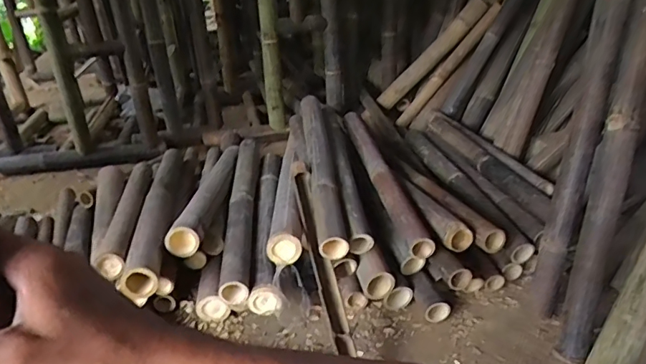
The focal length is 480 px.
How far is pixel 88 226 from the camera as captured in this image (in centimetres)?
127.9

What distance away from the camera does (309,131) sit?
1.307 metres

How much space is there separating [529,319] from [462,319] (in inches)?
5.46

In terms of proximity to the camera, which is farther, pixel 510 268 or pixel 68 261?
pixel 510 268

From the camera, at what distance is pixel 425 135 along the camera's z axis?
5.200ft

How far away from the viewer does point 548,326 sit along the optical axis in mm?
998

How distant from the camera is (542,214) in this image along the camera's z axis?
43.22 inches

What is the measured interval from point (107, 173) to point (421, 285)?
0.980m

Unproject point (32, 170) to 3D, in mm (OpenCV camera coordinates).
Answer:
(-1054, -43, 1752)

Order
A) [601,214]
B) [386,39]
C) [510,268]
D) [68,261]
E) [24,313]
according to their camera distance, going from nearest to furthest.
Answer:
[24,313] → [68,261] → [601,214] → [510,268] → [386,39]

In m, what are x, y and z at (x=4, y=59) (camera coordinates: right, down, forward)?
(-1.405, -0.542, 2.130)

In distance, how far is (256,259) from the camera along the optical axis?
106.0cm

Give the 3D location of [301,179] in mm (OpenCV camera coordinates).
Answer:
(-51, -6, 1159)

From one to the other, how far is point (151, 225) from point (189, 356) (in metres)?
0.868

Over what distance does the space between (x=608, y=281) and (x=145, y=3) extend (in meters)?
1.661

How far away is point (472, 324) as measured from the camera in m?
1.011

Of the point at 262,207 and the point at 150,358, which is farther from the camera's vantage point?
the point at 262,207

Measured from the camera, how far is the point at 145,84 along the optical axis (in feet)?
5.942

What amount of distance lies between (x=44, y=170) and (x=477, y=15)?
1.682m

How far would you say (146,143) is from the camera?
6.037ft

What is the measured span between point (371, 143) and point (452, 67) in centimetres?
73.3

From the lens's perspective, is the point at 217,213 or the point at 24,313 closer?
the point at 24,313

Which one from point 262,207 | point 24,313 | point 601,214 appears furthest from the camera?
point 262,207
